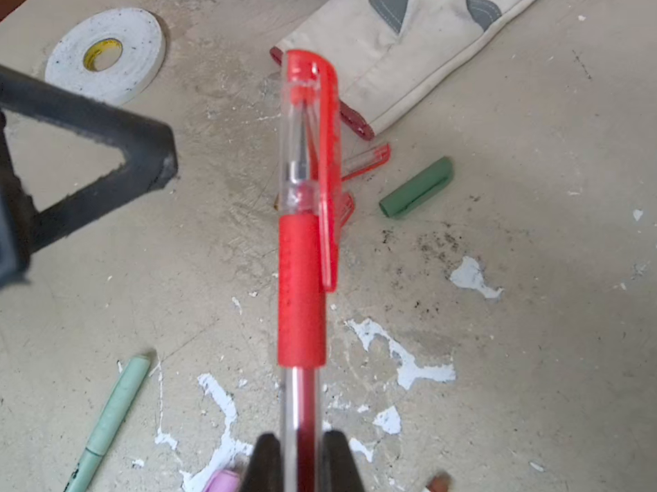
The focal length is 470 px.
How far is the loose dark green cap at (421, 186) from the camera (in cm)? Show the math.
Physical size ≈ 5.9 cm
Opposite edges: (383, 213), (453, 165)
Apparent size = √((453 − 383)² + (213 − 165)²) = 85 px
Distance = focal length × physical size / apparent size = 470 × 5.9 / 85 = 32.6 cm
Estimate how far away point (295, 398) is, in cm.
9.2
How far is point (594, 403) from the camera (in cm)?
25.4
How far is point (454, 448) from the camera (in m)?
0.258
